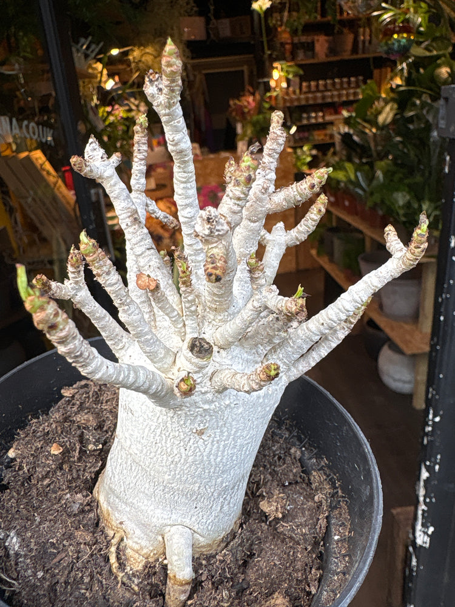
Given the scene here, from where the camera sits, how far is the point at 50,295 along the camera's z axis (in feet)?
1.90

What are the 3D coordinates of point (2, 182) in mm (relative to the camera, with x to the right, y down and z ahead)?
(-643, -345, 1373)

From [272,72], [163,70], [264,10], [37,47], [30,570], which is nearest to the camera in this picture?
[163,70]

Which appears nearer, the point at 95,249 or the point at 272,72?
the point at 95,249

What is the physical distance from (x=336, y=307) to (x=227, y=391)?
17cm

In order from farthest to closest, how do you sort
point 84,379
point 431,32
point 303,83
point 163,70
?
point 303,83 → point 431,32 → point 84,379 → point 163,70

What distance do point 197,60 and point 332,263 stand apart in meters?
1.23

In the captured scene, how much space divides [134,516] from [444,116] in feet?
2.22

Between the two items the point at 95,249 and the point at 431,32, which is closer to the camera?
the point at 95,249

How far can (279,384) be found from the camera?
2.08 ft

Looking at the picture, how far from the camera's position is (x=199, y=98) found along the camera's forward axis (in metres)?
2.43

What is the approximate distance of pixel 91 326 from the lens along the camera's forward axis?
1610mm

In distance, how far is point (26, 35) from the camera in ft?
4.04

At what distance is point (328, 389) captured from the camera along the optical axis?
6.57 feet

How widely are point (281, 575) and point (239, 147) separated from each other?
235 centimetres

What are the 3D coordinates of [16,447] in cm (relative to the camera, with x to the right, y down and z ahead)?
(-34, 23, 78)

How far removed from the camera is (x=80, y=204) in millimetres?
1171

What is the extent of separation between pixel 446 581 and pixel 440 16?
1949 mm

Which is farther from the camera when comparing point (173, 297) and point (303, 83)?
point (303, 83)

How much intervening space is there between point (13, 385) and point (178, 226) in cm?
39

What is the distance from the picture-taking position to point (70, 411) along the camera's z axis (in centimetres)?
84

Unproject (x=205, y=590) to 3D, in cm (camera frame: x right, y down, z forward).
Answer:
(-3, 38, 63)

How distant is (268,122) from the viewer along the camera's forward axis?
2676 millimetres
